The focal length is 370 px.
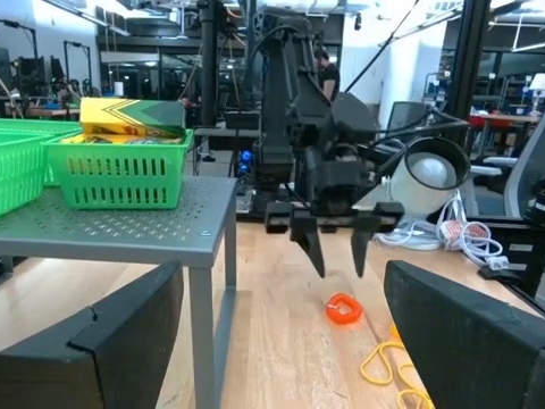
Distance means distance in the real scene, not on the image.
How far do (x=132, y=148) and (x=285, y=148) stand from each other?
469 mm

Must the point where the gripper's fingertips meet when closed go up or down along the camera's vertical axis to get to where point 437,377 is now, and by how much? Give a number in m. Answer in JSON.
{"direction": "down", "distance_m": 0.019}

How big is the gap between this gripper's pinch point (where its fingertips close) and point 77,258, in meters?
0.18

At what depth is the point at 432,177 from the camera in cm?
65.0

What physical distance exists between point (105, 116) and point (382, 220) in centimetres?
35.3

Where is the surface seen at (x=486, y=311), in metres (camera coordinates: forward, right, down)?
(0.073, 0.042, 0.021)

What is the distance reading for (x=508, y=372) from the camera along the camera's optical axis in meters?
0.07

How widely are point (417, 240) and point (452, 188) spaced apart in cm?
11.3

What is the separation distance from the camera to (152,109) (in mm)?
350

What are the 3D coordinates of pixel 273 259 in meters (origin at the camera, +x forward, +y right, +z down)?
(0.601, 0.000, 0.090)

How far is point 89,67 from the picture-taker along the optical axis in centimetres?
430.9

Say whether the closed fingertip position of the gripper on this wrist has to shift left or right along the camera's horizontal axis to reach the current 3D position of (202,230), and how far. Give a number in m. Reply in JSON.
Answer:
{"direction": "left", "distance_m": 0.056}

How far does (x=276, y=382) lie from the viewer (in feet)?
1.11

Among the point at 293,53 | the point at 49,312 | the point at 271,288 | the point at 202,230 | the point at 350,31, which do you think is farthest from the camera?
the point at 350,31

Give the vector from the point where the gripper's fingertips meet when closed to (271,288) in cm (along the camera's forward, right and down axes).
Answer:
(40.0, -0.5, 9.5)

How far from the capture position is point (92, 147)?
0.28m

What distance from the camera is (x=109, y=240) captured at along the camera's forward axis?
0.795 ft

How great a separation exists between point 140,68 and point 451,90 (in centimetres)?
440.4

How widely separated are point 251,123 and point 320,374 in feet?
3.08

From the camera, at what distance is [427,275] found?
0.10 m

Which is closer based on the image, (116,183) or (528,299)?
(116,183)

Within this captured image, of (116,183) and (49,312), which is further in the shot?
(49,312)

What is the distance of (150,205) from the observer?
1.013 ft

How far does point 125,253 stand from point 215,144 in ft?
3.20

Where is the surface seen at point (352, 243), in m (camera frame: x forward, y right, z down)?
(0.482, 0.103, 0.051)

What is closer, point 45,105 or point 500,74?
point 45,105

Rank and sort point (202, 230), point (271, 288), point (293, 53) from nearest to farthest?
point (202, 230)
point (271, 288)
point (293, 53)
